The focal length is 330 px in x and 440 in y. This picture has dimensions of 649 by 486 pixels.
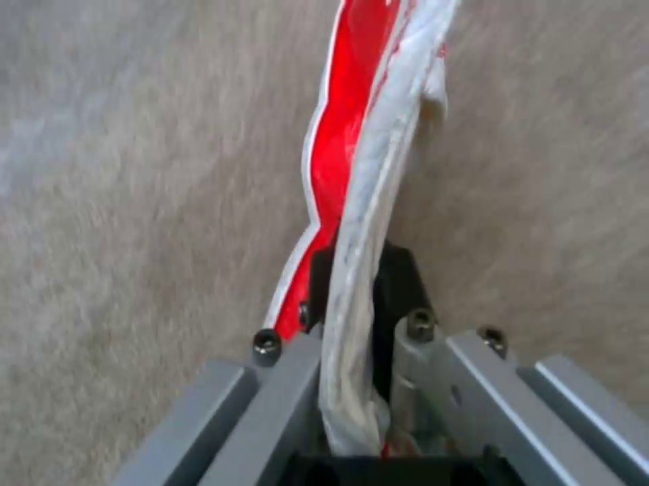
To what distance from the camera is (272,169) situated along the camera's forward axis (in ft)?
0.567

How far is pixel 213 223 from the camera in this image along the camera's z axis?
0.170 m

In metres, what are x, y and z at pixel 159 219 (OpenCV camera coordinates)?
(-0.089, -0.010, 0.178)

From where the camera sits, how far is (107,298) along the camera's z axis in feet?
0.557

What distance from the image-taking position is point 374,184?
81 millimetres

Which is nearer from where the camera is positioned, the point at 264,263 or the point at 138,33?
the point at 264,263

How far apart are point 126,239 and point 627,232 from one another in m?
0.233

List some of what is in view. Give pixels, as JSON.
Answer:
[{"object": "red wrapper", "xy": [351, 155]}]

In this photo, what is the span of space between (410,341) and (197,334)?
10.5cm

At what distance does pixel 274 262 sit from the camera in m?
0.157

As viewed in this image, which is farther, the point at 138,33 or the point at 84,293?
the point at 138,33

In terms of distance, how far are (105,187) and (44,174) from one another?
4.9 centimetres

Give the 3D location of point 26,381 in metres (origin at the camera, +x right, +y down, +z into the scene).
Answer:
(-0.148, 0.051, 0.164)

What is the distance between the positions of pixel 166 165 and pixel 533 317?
0.190m

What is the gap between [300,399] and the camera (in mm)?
71

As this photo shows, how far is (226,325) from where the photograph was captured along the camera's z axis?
0.152 meters

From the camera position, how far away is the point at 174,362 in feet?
0.500

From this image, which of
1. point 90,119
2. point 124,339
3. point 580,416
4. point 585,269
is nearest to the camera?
point 580,416
